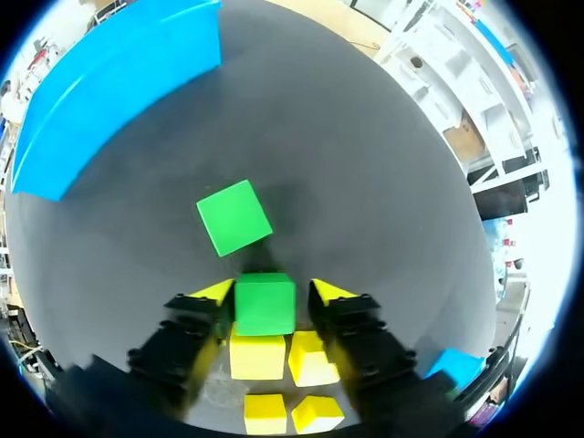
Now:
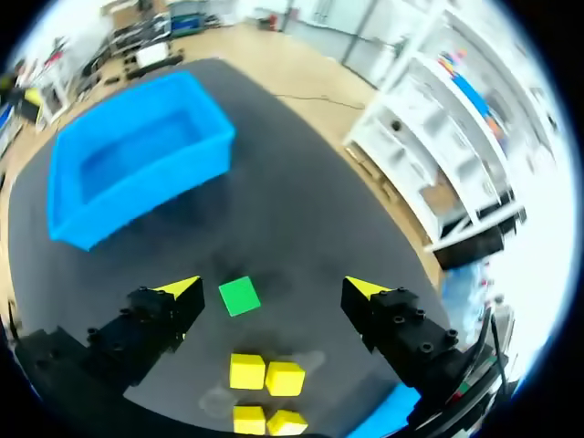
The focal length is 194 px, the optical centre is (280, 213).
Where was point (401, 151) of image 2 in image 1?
[423, 89]
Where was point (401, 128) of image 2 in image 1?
[421, 65]
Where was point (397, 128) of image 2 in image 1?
[418, 65]
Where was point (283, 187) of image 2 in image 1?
[298, 74]
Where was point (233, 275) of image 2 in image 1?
[227, 186]
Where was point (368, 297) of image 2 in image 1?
on the gripper
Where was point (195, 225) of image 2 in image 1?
[175, 127]
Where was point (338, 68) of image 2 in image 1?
[347, 10]
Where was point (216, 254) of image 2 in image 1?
[202, 158]
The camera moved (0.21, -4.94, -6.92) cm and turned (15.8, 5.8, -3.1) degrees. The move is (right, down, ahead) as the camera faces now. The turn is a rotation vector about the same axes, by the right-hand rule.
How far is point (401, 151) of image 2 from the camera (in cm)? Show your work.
In image 1: (423, 89)
Lens distortion: too large to triangulate
Estimated depth ≈ 111.2 cm
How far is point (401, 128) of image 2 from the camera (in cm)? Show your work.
In image 1: (421, 65)
Lens distortion: too large to triangulate
Estimated depth ≈ 97.0 cm
